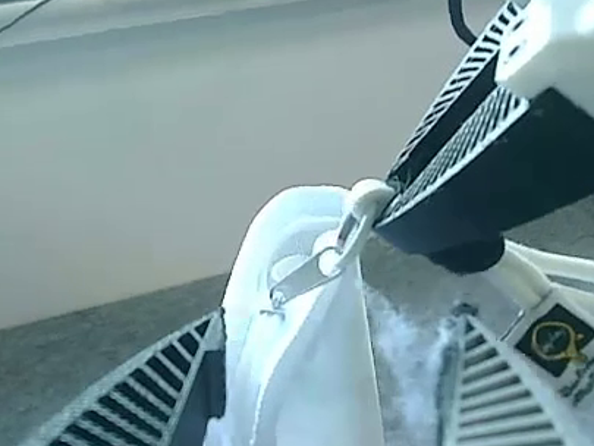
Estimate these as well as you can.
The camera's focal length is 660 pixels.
Looking at this photo, is the pale wall near [46, 166] farther from the camera than pixel [528, 383]?
Options: No | Yes
Answer: Yes
how far is the pale wall near [46, 166] from pixel [123, 47] in real life
Options: 24.2 centimetres | 12.1 centimetres
Answer: 12.1 centimetres
What distance separates pixel [143, 276] from the camera?
Options: 109.4 centimetres | 62.8 centimetres | 190.9 centimetres | 36.0 centimetres
Answer: 62.8 centimetres
what is distance of pixel [371, 125] to the camera
Options: 39.2 centimetres | 68.7 centimetres | 12.8 centimetres | 22.4 centimetres
Answer: 68.7 centimetres
does the camera sit more than 30 centimetres from pixel [272, 99]
Options: Yes | No
Answer: Yes
Camera distance of pixel [235, 50]?
Options: 125.9 centimetres | 60.2 centimetres
Answer: 60.2 centimetres
